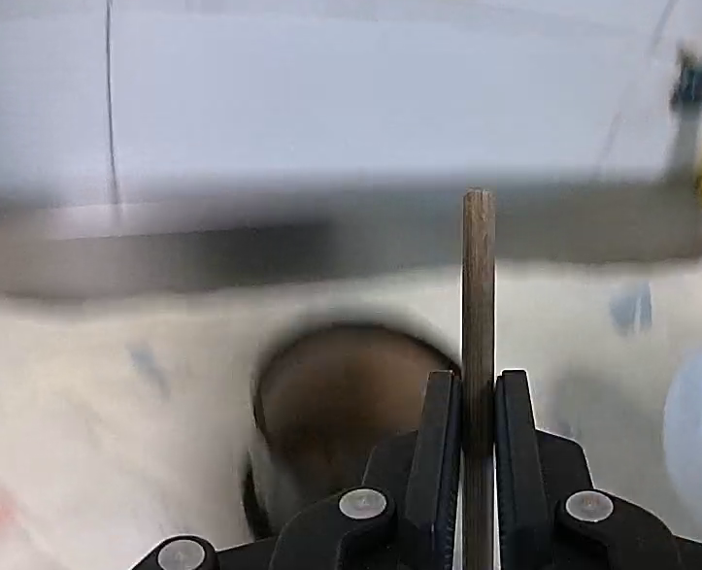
Query: How far into the scene is the spot at [673, 272], counting from the camera?
Result: 467 millimeters
Query: As seen in the photo, which lies farther from the camera: the spot at [550, 308] or the spot at [271, 435]?
Result: the spot at [550, 308]
Query: nearer the camera? the spot at [215, 521] or the spot at [206, 395]
Result: the spot at [215, 521]
